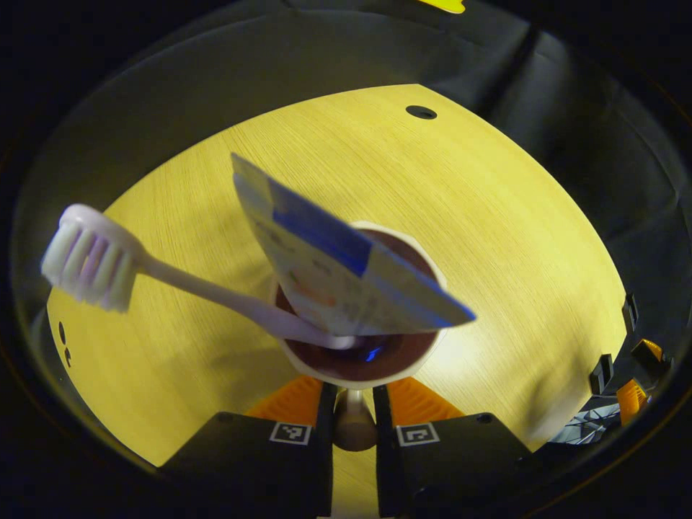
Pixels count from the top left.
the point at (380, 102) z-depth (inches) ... 12.7
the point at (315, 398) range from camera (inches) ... 3.6
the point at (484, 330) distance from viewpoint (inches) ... 7.2
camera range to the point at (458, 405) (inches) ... 6.1
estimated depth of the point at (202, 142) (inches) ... 11.0
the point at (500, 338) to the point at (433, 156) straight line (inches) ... 10.4
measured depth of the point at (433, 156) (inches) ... 10.5
